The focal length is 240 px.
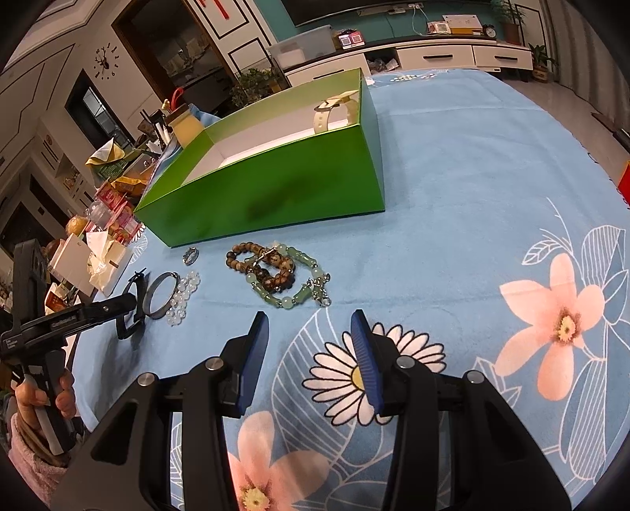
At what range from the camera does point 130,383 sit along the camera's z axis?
174 mm

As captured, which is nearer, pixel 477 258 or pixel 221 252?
pixel 477 258

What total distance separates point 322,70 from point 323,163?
5.782 ft

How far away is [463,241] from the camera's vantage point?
136 millimetres

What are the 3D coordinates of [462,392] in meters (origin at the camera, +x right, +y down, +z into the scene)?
(0.052, 0.048, 0.062)

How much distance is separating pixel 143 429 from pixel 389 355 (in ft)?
0.29

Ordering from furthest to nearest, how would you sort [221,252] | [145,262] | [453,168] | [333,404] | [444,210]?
[145,262], [221,252], [453,168], [444,210], [333,404]

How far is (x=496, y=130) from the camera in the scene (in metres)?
0.18

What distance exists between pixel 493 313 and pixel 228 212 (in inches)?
8.46

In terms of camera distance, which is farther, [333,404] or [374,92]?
[374,92]

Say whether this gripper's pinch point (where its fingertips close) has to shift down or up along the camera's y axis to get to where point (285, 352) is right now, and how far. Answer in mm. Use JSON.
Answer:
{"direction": "down", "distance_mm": 24}

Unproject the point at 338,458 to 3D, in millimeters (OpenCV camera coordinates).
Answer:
(14, 104, 91)

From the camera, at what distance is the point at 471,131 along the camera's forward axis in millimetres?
196

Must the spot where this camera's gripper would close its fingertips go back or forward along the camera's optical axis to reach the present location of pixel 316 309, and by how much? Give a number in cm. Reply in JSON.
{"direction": "forward", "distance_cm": 2.3}

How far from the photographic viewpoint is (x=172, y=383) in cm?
6.5

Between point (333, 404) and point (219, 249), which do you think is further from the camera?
point (219, 249)

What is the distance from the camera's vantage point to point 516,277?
0.11 metres

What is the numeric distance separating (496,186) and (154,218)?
339 millimetres

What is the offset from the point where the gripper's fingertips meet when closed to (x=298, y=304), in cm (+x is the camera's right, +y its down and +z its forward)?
(-1.0, -0.4, 3.1)

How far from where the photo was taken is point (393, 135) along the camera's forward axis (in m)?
0.24

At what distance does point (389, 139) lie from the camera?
0.773 ft

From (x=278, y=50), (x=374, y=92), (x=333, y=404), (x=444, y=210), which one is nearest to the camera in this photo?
(x=333, y=404)

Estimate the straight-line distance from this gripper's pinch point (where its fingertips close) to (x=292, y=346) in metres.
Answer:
0.03

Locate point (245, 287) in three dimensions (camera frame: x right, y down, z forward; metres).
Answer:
(-0.053, 0.026, 0.188)

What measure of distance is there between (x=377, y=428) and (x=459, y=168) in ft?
0.67

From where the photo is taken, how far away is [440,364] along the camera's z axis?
102 millimetres

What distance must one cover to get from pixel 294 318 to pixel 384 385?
0.304 ft
